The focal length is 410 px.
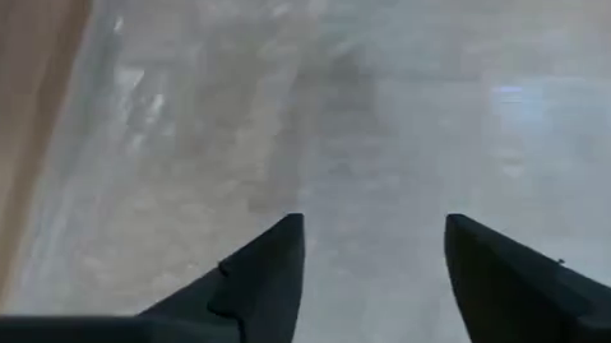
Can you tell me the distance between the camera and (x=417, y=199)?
0.595 ft

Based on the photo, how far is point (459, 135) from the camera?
177 mm

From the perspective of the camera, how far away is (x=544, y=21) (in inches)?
6.69

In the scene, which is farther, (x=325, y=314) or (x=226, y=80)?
(x=325, y=314)

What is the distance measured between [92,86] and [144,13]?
0.03 meters

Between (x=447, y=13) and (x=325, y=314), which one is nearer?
(x=447, y=13)

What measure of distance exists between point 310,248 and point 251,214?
0.096 feet

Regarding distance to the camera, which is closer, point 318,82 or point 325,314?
point 318,82

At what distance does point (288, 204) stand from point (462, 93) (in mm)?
89

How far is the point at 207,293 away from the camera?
66 mm

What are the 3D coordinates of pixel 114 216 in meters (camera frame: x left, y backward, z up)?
(0.075, -0.170, -0.018)

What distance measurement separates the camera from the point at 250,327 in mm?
62

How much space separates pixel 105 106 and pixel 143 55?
24mm

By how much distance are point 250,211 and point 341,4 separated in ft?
0.30

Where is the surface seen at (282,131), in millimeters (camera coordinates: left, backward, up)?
(9, -170, 16)

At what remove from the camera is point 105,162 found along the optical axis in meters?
0.17

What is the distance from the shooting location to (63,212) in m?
0.17

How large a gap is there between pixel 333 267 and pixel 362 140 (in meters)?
0.06

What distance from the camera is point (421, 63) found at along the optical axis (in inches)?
6.65

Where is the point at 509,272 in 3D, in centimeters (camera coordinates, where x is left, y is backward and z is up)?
(-3.7, -7.1, -1.8)

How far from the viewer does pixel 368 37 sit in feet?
0.54
